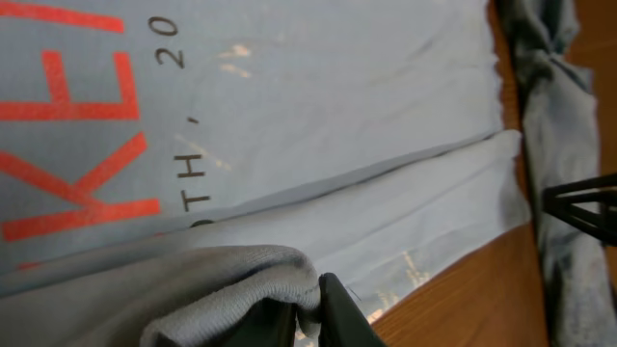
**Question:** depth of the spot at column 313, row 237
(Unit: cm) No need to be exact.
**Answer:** The camera is 21 cm from the spot at column 313, row 237.

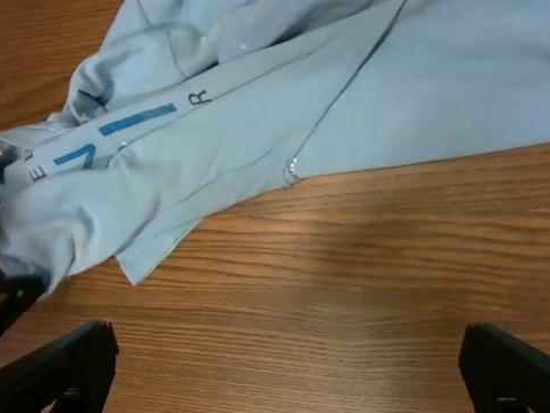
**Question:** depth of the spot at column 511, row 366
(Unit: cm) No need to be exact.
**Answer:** The camera is 7 cm from the spot at column 511, row 366.

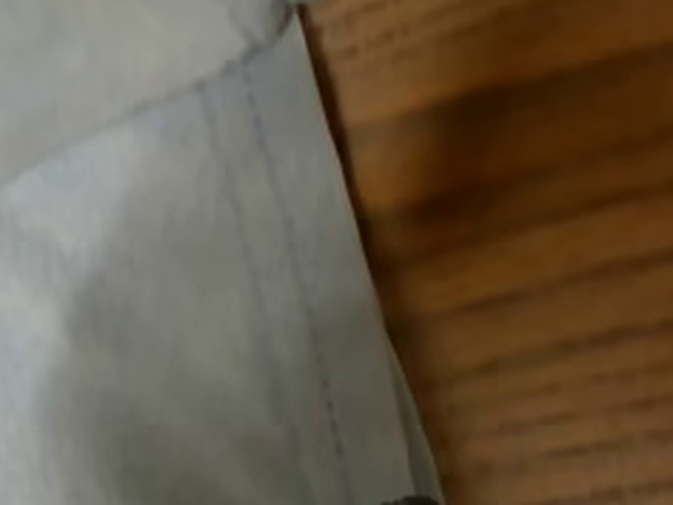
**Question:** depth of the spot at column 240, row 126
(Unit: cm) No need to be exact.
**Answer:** The camera is 13 cm from the spot at column 240, row 126.

